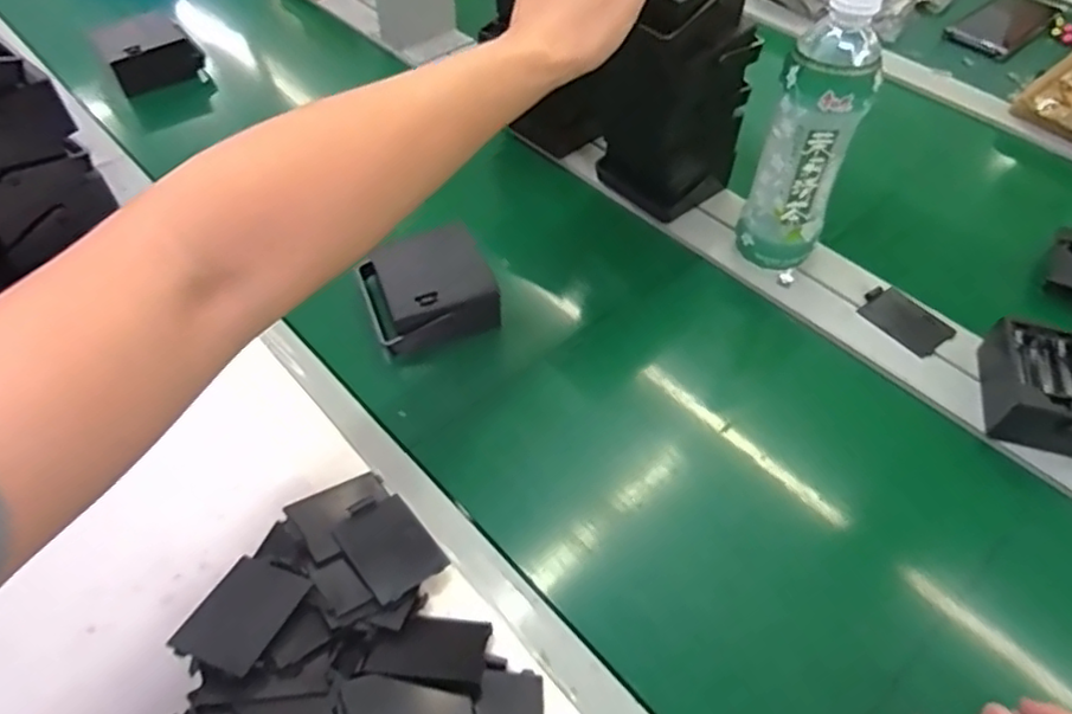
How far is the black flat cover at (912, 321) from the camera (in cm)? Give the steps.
Endpoints: (865, 293), (940, 345)
Real span ≈ 7.1 cm
Apparent span = √((940 − 865)² + (345 − 293)²) = 91 px
Focal length ≈ 710 px
Depth = focal length × real span / apparent span = 710 × 7.1 / 91 = 55.4 cm
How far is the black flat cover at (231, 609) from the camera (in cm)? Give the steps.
Endpoints: (276, 566), (202, 664)
Real span ≈ 6.4 cm
Apparent span = √((276 − 202)² + (664 − 566)²) = 123 px
Depth = focal length × real span / apparent span = 710 × 6.4 / 123 = 36.9 cm
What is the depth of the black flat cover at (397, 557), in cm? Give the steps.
Endpoints: (363, 510), (416, 587)
Real span ≈ 5.5 cm
Apparent span = √((416 − 363)² + (587 − 510)²) = 93 px
Depth = focal length × real span / apparent span = 710 × 5.5 / 93 = 42.0 cm
